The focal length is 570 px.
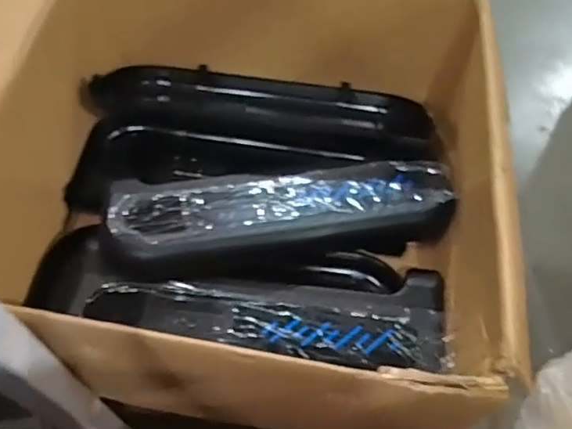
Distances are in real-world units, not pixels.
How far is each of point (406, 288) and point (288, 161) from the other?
29.0cm

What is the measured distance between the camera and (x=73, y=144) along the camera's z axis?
798 mm

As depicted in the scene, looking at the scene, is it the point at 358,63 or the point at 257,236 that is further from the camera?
the point at 358,63

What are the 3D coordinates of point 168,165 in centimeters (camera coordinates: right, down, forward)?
(-18.2, -7.6, 88.6)

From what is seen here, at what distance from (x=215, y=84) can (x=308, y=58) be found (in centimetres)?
16.3

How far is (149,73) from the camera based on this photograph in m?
0.898

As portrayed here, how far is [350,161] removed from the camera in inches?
35.39

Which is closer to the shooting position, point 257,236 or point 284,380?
point 284,380

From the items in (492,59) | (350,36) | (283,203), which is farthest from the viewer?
(350,36)

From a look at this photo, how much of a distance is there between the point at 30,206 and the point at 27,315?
251mm

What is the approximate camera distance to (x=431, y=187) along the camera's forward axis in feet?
2.574

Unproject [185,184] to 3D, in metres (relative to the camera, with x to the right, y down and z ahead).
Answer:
(-0.137, -0.041, 0.777)

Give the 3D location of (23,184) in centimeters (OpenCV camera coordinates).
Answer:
(-31.2, -3.6, 67.7)

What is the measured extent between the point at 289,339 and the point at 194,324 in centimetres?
11.6

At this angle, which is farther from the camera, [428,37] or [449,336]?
[428,37]

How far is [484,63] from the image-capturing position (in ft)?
2.249

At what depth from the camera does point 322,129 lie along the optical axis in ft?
2.958

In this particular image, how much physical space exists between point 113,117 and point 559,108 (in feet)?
3.339

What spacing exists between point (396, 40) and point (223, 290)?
448mm

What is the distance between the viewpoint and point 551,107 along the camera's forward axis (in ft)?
4.416

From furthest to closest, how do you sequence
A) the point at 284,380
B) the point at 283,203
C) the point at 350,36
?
the point at 350,36 → the point at 283,203 → the point at 284,380

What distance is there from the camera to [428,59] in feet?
2.752

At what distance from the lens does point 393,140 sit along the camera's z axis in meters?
0.877
